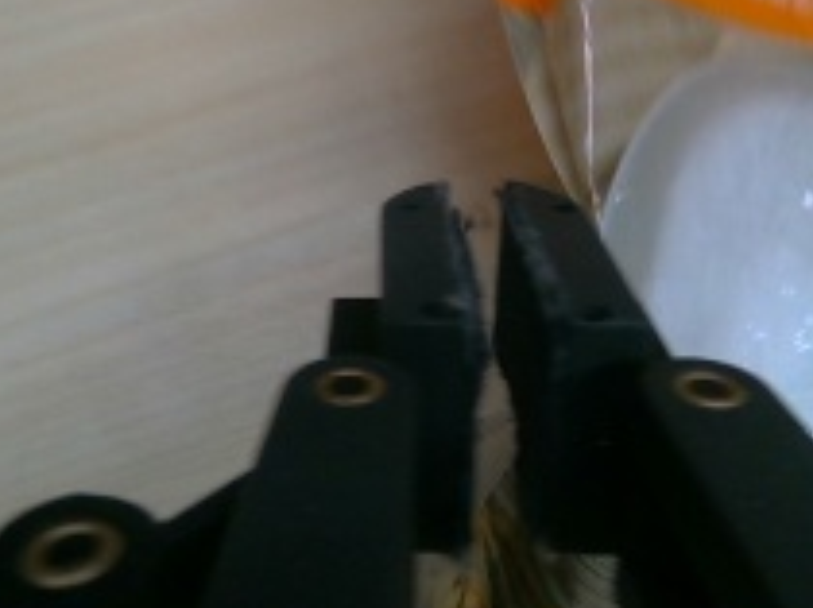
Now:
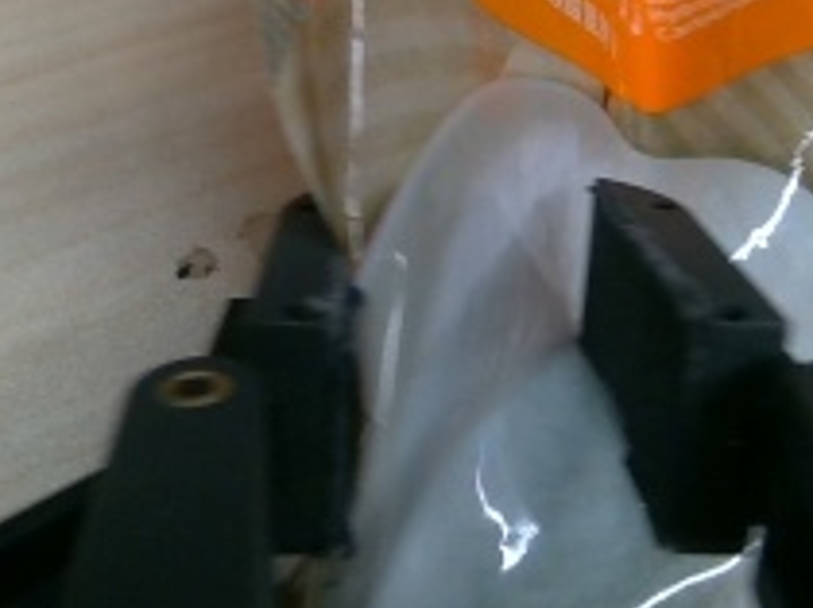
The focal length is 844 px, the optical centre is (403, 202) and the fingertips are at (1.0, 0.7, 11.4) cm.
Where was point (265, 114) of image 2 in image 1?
[521, 100]
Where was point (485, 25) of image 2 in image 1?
[690, 20]
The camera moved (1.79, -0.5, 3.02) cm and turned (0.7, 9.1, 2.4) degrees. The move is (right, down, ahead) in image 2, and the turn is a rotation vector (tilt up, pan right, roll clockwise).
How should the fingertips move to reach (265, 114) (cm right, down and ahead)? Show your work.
Same point in image 1: (521, 100)
Lens distortion: small
Corrected for the turn = (521, 100) rotated by (-0.7, -9.1, -2.4) degrees = (382, 109)
Parallax in x = 382 - 265 = 117 px
Pixels from centre = 382 - 403 = -21 px
Depth = (focal length · move right - pixels from centre · move ahead) / parallax = (844 · 1.79 - (-21) · 3.02) / 117 = (1510.76 - (-63.42)) / 117 = 1574.18 / 117 = 13.5 cm
Right of the camera = (x - centre x) · depth / focal length = (265 - 403) · 13.5 / 844 = -2.2 cm
Down from the camera = (y - centre y) · depth / focal length = (114 - 202) · 13.5 / 844 = -1.4 cm
From the fingertips = (right, down, depth) - fingertips = (-2.2, -1.4, 13.5) - (1.0, 0.7, 11.4) = (-3.2, -2.1, 2.1) cm
If I closed now, would that point be between the fingertips? no
